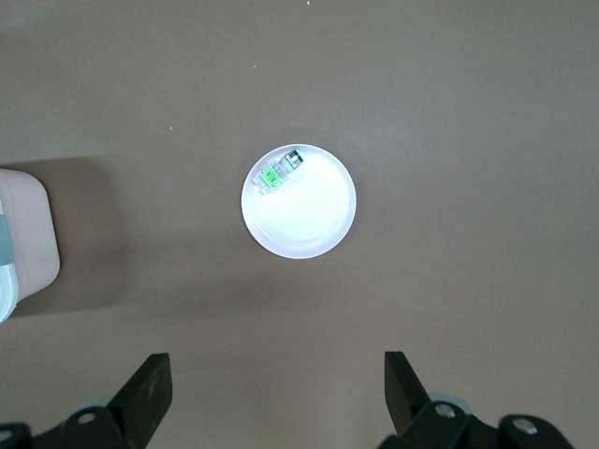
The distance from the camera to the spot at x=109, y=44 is 57 cm.
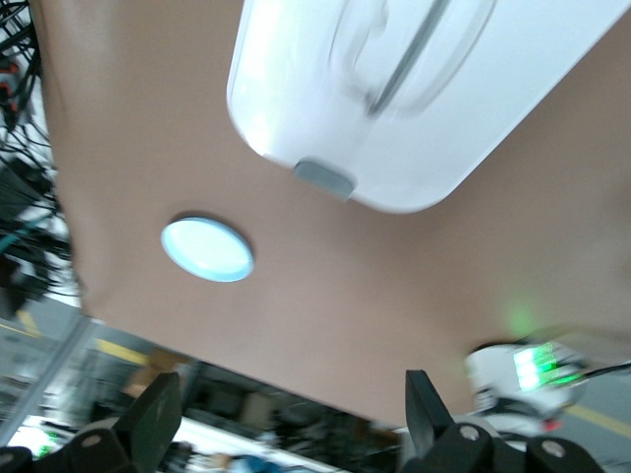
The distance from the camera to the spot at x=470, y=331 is 82 cm.
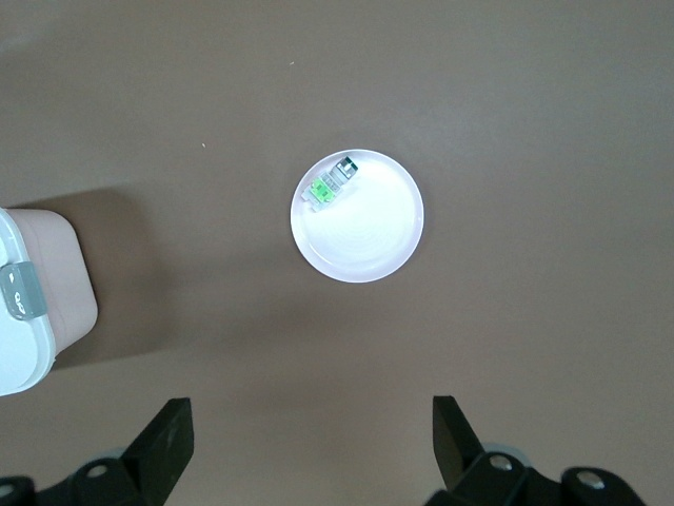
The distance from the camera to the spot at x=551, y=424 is 62 cm.
